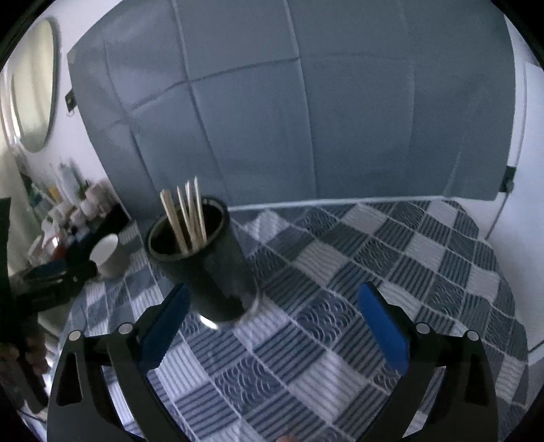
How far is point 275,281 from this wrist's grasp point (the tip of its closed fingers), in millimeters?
219

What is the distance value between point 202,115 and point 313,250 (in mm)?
337

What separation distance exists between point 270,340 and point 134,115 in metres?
0.528

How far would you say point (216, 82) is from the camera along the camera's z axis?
30.8 centimetres

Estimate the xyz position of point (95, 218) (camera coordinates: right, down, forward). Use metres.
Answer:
(-0.576, -0.028, 0.511)

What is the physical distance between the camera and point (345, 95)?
30.1cm

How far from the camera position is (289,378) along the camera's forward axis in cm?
21.8

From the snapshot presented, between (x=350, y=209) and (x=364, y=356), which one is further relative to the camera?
(x=350, y=209)

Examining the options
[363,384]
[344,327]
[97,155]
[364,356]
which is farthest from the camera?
[97,155]

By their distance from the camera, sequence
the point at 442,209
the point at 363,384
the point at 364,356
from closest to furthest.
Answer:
the point at 363,384, the point at 364,356, the point at 442,209

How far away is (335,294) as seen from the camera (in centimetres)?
30.0

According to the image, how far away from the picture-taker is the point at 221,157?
419 millimetres

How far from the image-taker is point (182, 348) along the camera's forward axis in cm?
26.6

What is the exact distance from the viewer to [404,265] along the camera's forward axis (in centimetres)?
30.9

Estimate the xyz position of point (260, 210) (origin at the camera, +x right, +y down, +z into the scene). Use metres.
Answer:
(-0.024, -0.038, 0.493)

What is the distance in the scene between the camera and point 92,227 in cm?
47.2

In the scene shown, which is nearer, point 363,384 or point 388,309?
point 388,309

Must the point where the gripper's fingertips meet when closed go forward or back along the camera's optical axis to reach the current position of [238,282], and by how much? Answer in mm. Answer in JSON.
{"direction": "forward", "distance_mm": 120}

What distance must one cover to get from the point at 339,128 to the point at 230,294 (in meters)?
0.337

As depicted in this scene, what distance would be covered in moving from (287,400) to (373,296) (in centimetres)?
21.1

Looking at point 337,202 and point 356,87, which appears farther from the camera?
point 337,202

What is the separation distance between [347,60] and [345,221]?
0.318 meters

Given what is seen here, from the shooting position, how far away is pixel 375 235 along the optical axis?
374 mm

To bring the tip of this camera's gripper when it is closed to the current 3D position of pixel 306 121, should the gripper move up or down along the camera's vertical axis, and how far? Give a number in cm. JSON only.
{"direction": "up", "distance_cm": 23.0}

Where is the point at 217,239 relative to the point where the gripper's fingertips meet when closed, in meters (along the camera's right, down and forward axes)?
(-0.054, -0.023, 0.074)

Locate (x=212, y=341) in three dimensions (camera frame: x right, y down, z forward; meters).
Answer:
(-0.088, 0.173, 0.273)

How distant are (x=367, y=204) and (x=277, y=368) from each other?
1.240 ft
